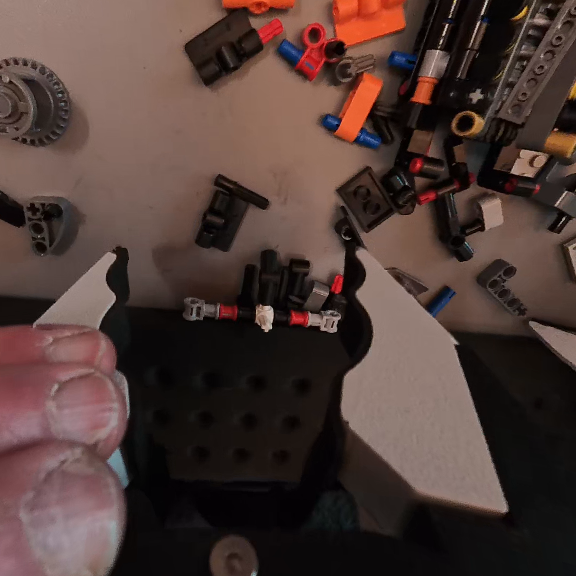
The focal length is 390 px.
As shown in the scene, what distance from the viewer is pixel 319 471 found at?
0.714 feet

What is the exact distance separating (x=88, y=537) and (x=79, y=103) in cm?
14.6

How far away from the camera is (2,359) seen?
0.226ft

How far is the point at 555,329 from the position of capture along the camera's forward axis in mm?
204

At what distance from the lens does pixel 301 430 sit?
0.202 m

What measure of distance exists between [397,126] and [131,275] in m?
0.127

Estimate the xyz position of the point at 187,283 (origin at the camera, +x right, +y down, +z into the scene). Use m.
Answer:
(-0.048, -0.002, 0.176)

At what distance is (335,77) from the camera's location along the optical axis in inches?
5.96

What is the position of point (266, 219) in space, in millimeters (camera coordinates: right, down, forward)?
(-11, -30, 171)

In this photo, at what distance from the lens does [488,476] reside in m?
0.068

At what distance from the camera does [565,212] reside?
0.183m

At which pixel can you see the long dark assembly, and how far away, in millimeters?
(519, 23), 128 millimeters

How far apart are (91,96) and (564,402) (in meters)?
0.262

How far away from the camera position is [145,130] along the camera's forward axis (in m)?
0.146
